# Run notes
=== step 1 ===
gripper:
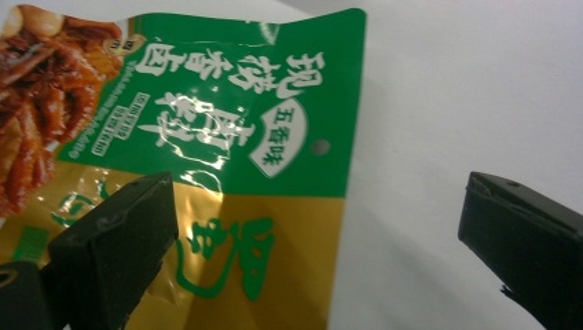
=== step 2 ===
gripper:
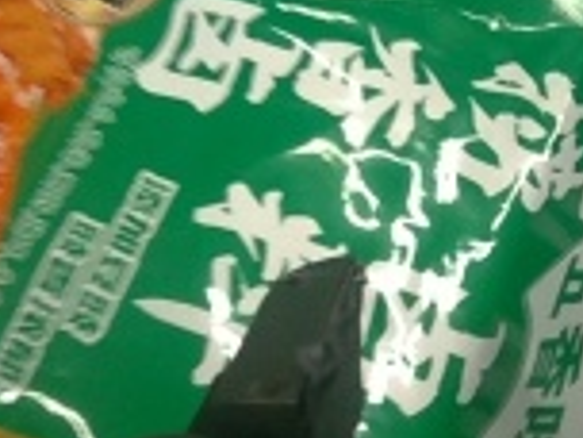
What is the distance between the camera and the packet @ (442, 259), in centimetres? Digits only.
12.1
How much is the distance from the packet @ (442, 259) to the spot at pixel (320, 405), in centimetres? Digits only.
4.9
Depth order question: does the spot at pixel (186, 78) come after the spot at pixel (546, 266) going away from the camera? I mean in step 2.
Yep.
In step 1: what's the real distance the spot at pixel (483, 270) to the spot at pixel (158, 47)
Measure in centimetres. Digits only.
19.0
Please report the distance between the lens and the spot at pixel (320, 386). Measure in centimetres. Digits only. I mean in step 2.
7.8
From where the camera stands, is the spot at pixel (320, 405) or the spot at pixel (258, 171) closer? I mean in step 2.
spot at pixel (320, 405)
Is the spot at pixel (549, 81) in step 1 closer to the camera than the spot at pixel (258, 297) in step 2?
Nope.
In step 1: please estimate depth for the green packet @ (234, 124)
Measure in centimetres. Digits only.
14.4
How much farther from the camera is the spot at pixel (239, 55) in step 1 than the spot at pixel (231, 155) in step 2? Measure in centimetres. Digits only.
2.6
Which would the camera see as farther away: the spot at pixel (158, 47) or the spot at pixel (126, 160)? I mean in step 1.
spot at pixel (158, 47)
